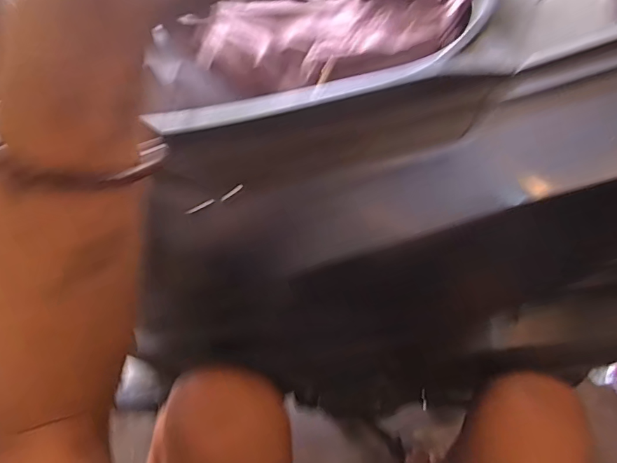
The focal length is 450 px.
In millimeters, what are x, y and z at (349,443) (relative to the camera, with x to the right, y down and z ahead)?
(69, 374, 786)

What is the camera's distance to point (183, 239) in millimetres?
337

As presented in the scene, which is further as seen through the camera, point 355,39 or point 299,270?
point 299,270

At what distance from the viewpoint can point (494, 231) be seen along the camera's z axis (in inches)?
15.97

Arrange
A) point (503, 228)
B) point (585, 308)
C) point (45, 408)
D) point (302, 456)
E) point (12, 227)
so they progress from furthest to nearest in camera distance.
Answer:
point (302, 456) > point (585, 308) > point (503, 228) > point (45, 408) > point (12, 227)

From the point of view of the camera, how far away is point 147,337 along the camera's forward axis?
1.580ft

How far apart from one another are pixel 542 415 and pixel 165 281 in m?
0.322

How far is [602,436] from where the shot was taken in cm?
84.0

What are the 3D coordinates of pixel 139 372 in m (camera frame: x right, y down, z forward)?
(-0.201, 0.166, 0.519)

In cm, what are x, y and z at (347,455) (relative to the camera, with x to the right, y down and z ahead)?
(6.6, 39.4, 77.9)

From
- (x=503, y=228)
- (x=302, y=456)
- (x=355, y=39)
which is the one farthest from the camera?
(x=302, y=456)

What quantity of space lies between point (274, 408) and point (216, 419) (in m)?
0.049

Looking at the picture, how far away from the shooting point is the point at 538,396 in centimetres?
36.6

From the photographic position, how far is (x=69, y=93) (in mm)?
142

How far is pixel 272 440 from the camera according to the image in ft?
1.156

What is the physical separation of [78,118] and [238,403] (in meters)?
0.269

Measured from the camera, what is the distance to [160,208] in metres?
0.326

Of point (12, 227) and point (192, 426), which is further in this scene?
point (192, 426)

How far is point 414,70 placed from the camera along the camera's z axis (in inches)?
10.36

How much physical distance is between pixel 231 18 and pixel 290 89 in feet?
0.193

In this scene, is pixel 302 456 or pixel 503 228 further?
pixel 302 456

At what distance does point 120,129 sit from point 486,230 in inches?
13.17
